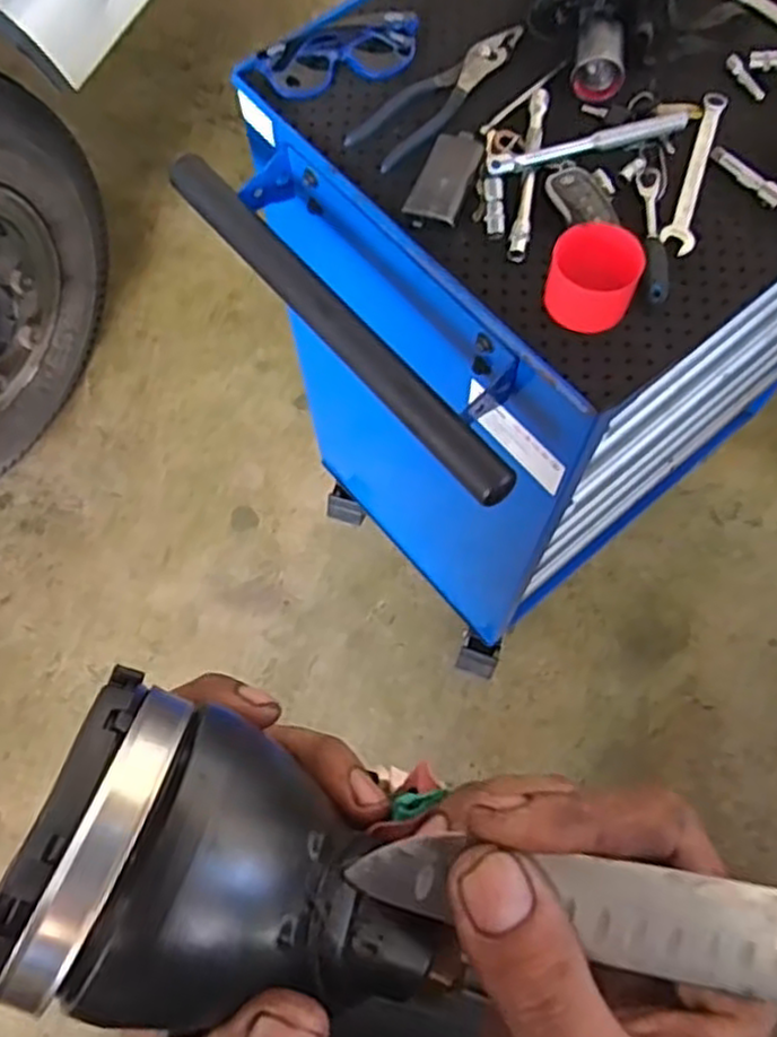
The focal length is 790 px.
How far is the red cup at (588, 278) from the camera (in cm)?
60.5
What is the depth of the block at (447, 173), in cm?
66.0
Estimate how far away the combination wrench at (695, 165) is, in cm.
67.1
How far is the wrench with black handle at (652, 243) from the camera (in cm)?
63.4
